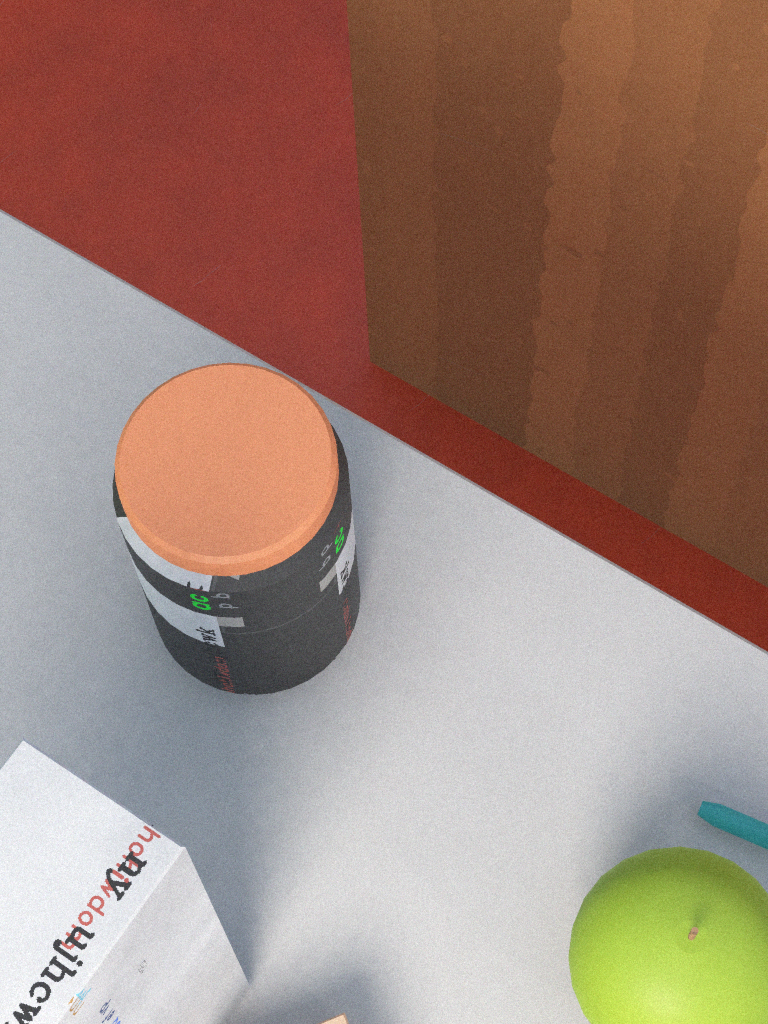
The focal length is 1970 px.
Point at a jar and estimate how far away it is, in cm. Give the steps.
Pixel: (240, 526)
Endpoints: (125, 540), (352, 517)
Size in the image = √((352 − 125)² + (540 − 517)²) = 228 px
Physical size ≈ 8.4 cm
Distance = focal length × physical size ÷ size in the image = 1970 × 8.4 ÷ 228 = 72.6 cm
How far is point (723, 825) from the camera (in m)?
0.777
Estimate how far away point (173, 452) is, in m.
0.703
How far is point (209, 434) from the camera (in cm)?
70.6
